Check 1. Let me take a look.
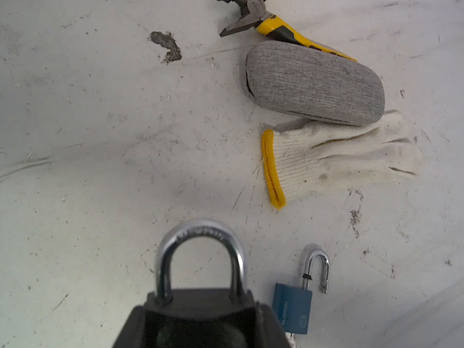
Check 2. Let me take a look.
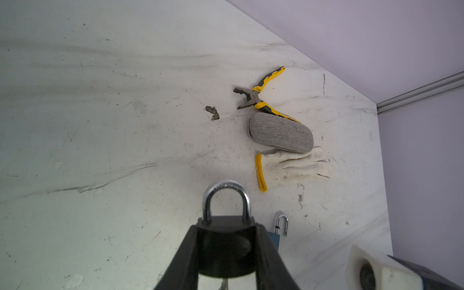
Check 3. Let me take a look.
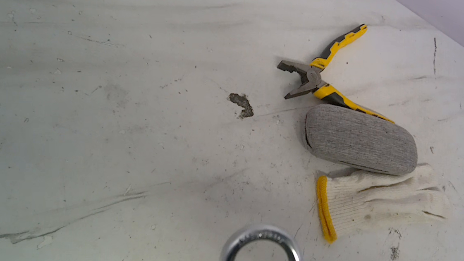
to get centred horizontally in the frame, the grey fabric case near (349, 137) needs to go left.
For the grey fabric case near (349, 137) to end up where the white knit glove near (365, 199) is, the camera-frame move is 1.0 in right, 2.6 in down and 0.8 in forward.
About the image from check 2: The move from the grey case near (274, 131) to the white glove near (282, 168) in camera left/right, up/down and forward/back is 0.8 in right, 2.7 in down and 0.5 in forward.
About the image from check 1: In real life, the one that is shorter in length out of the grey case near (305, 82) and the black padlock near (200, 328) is the black padlock.
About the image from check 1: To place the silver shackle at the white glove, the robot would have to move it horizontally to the right in the image.
